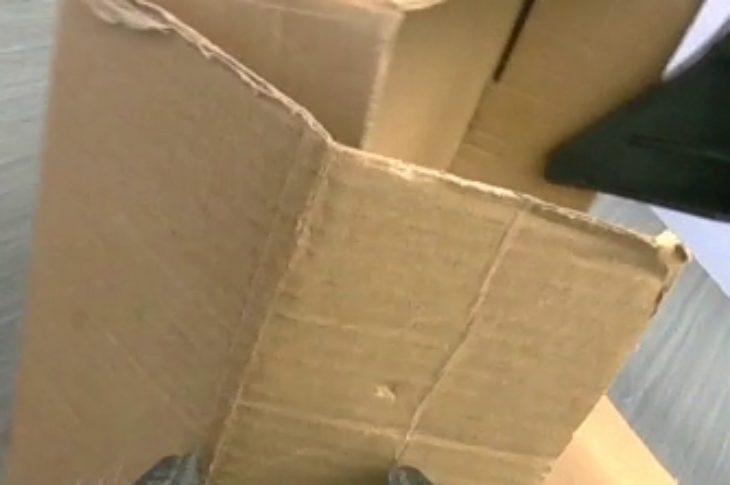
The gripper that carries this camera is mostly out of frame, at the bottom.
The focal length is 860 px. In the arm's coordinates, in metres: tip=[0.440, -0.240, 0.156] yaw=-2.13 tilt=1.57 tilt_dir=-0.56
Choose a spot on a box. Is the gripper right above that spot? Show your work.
Box: pixel (276, 293)
Going straight down, the gripper lands at: (281, 470)
Offset right in the picture ≈ -0.022 m
Offset up in the picture ≈ 0.001 m
Picture right, in the arm's axes = (cos(yaw), sin(yaw)) = (cos(-2.13), sin(-2.13)) = (-0.531, -0.848)
Picture up, in the arm's axes = (-sin(yaw), cos(yaw)) = (0.848, -0.531)
Move = offset right × picture right + offset up × picture up = -0.022 × (-0.531, -0.848) + 0.001 × (0.848, -0.531) = (0.013, 0.018) m
Target = tip + move = (0.440, -0.240) + (0.013, 0.018) = (0.453, -0.222) m
Distance to move = √(0.013² + 0.018²) = 0.022 m
Lined up (within 0.02 m)? 0.022 ≥ 0.02, so no
